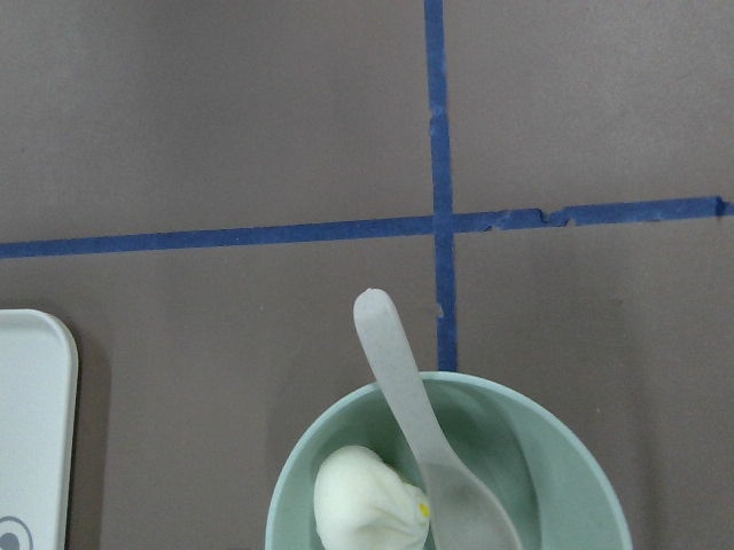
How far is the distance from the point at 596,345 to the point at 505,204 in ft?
0.263

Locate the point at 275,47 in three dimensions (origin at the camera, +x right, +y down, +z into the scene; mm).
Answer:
(-54, -131, 308)

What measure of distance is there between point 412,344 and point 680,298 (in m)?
0.126

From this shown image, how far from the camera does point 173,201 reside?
0.309 metres

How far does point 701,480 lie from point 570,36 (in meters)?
0.220

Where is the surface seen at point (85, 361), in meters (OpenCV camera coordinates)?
(-0.163, 0.051, 0.306)

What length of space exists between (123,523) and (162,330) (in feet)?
0.347

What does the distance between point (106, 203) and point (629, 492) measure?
0.319 m

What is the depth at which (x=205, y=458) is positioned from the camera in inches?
11.12

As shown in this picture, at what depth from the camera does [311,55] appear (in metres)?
0.302

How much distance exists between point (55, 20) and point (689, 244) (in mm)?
402

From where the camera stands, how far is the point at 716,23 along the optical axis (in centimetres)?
25.6

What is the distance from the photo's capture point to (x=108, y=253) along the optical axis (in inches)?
12.34

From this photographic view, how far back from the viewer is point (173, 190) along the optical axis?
310mm

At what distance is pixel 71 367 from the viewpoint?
296mm

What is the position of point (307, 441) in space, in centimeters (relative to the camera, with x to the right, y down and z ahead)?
(-2.4, 6.8, 21.4)

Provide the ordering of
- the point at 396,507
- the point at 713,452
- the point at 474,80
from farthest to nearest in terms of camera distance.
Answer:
the point at 474,80
the point at 713,452
the point at 396,507

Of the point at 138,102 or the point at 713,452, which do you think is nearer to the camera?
the point at 713,452

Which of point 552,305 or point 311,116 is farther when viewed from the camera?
point 311,116

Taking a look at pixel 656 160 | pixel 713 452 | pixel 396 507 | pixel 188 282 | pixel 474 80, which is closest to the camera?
pixel 396 507

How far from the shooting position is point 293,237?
289mm

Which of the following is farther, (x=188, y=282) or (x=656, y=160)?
(x=188, y=282)

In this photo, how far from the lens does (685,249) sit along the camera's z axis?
245 millimetres
